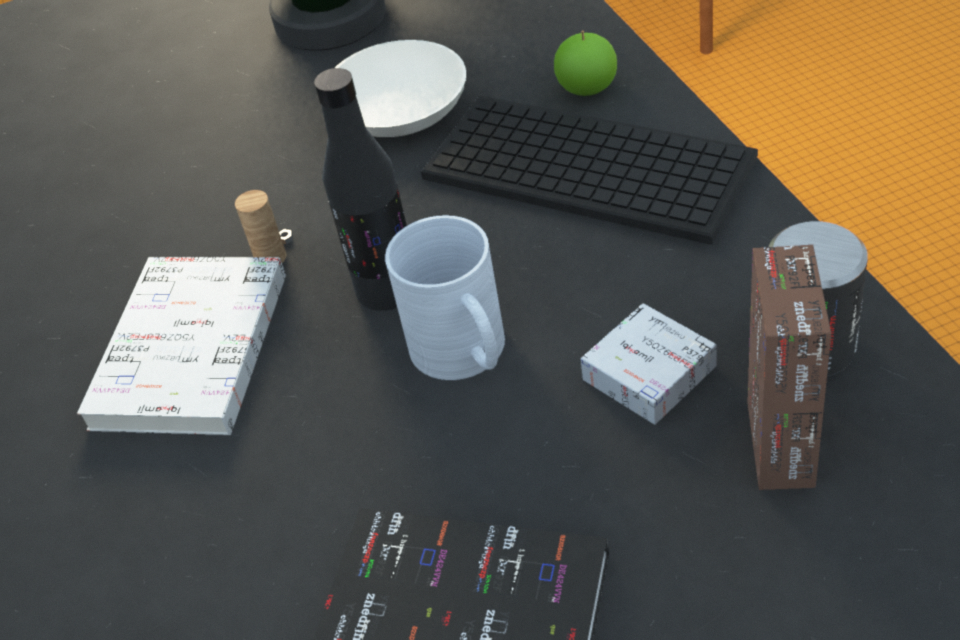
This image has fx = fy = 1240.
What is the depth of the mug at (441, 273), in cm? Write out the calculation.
Real size ≈ 13.7 cm
Endpoints: (430, 217), (462, 378)
Apparent size = sqrt((462 - 430)^2 + (378 - 217)^2) = 164 px
Distance = focal length * real size / apparent size = 1240 * 13.7 / 164 = 103.6 cm
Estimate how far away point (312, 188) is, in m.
1.257
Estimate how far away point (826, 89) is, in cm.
258.2
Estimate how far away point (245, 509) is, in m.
0.987
